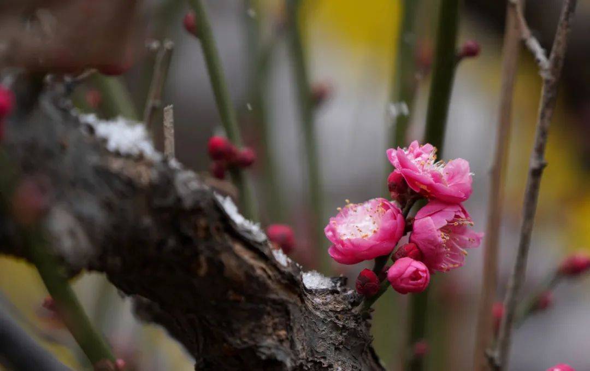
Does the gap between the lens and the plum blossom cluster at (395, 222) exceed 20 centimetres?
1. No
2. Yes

2. Yes

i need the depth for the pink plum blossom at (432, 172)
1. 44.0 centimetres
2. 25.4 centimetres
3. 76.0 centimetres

2. 25.4 centimetres

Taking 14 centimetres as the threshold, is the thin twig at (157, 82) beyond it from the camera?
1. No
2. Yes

2. Yes

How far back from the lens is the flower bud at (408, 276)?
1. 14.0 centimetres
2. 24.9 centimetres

2. 24.9 centimetres

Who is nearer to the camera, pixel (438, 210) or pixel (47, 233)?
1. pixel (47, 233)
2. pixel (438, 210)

1. pixel (47, 233)

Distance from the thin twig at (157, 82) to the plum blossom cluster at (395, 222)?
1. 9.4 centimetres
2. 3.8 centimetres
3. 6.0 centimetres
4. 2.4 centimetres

1. 9.4 centimetres

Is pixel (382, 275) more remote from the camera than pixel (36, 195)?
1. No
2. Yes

2. Yes

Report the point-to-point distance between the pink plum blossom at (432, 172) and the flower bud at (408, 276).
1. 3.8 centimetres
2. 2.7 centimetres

2. 2.7 centimetres

